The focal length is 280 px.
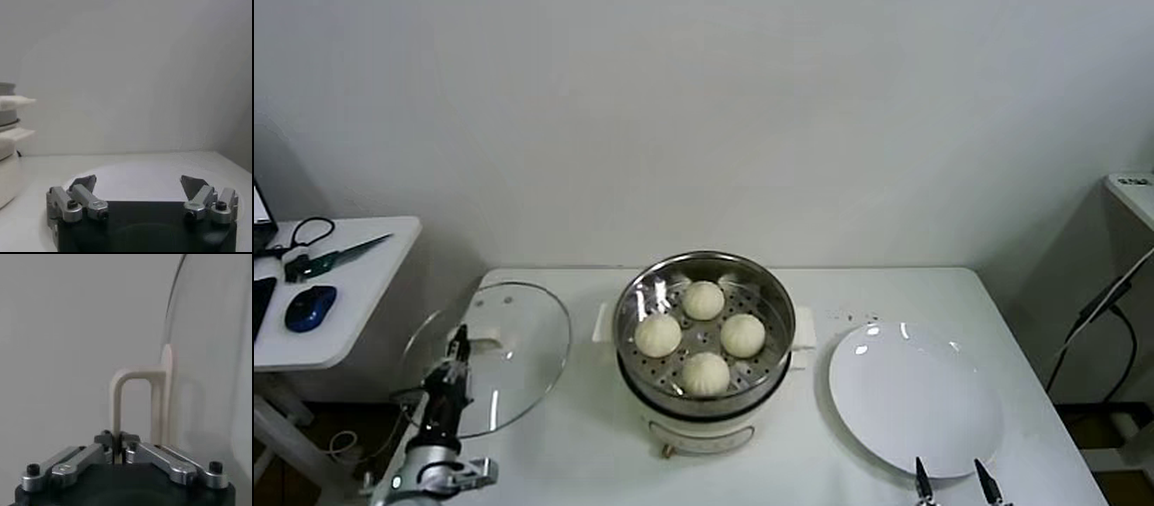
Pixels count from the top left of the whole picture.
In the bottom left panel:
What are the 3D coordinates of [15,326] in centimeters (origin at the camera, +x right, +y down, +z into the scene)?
(-22.8, -11.0, 54.4)

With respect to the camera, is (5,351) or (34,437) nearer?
(5,351)

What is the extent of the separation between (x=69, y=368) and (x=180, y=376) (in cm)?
22.4

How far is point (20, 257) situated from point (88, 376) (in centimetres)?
26.7

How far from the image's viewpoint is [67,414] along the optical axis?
58.1 centimetres

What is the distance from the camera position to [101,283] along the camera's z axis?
0.518 meters

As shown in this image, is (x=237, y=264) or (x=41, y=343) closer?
(x=237, y=264)

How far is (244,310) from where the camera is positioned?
0.514 m

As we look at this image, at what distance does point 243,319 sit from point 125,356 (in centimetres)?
22.6

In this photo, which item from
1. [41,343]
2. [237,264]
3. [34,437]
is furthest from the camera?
[34,437]

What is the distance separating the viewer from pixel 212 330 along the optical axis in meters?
0.528

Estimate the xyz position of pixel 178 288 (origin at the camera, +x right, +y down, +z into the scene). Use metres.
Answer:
(0.096, -0.170, 0.513)

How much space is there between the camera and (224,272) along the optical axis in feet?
1.653

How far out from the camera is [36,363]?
0.560 metres

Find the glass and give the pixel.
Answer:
(249,385)

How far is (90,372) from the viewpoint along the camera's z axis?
0.558 metres

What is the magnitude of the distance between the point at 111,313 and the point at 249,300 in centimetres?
24.7

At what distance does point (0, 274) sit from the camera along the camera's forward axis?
522 mm
